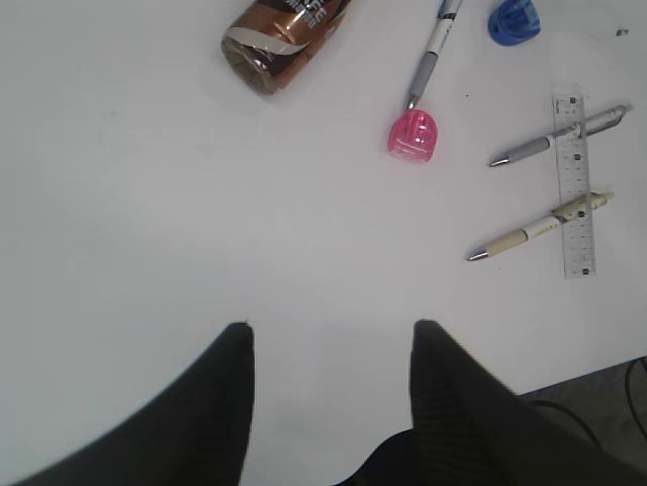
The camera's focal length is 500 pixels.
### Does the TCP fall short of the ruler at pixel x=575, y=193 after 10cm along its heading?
yes

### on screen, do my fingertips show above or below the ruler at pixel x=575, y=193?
The fingertips appear below the ruler at pixel x=575, y=193 in the image.

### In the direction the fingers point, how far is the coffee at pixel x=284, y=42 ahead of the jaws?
Still 27.4cm.

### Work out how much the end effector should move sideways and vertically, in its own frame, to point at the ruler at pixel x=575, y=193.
To center the ruler at pixel x=575, y=193 on the tool axis, the gripper moves 21.9cm to the right and 6.0cm down.

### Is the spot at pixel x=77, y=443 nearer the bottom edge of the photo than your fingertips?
Yes.

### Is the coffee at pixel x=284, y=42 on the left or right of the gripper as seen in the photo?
Confirmed: left.

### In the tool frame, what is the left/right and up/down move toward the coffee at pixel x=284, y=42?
Aligning the claw with the coffee at pixel x=284, y=42 in the gripper's own frame takes 3.2cm to the left and 6.8cm up.

